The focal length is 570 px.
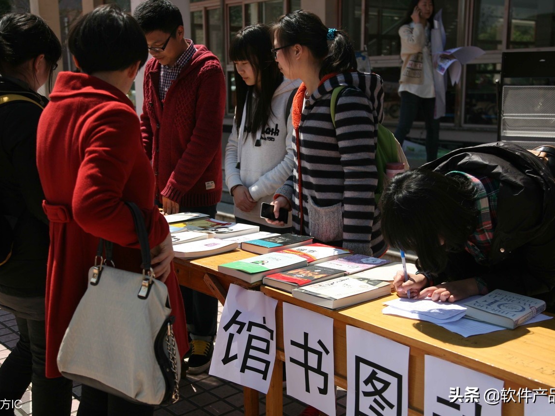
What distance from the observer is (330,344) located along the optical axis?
1.85 m

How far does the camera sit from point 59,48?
2.26m

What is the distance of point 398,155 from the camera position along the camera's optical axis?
2500 millimetres

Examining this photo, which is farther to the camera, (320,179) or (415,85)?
(415,85)

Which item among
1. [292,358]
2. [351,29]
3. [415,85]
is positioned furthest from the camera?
[351,29]

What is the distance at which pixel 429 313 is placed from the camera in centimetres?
171

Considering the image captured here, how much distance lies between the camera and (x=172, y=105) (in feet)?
10.0

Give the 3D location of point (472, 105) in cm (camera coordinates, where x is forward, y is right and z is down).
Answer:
(732, 251, -132)

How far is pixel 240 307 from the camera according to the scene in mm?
2182

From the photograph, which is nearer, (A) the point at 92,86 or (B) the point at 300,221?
(A) the point at 92,86

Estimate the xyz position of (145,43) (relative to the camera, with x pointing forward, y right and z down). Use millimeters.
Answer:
(1742, -404, -502)

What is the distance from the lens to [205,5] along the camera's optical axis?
10576mm

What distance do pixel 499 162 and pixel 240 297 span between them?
1.05 m

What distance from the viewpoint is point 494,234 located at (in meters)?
1.71

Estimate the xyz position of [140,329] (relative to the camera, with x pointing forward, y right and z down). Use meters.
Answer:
(1.56, -0.37, 0.33)

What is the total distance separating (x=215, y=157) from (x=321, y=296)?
1530 mm

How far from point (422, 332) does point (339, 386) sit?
38 cm

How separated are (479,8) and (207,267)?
6.14 meters

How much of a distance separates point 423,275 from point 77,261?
1.12 metres

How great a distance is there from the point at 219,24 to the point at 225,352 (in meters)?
9.25

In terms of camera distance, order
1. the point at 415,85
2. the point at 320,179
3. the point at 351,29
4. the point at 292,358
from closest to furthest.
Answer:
the point at 292,358, the point at 320,179, the point at 415,85, the point at 351,29

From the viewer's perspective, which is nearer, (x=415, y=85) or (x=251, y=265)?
(x=251, y=265)

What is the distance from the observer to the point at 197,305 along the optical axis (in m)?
3.13
